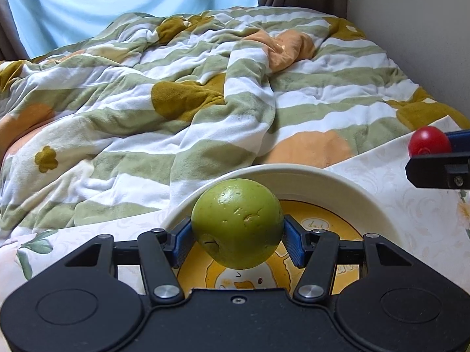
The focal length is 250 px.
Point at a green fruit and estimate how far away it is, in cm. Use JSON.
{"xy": [238, 225], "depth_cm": 11.7}
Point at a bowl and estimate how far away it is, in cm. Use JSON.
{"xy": [354, 185], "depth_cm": 17.4}
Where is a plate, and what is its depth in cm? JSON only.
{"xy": [321, 176], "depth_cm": 18.2}
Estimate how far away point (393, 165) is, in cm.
23.3
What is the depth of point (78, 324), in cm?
4.0
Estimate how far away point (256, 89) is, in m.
0.501
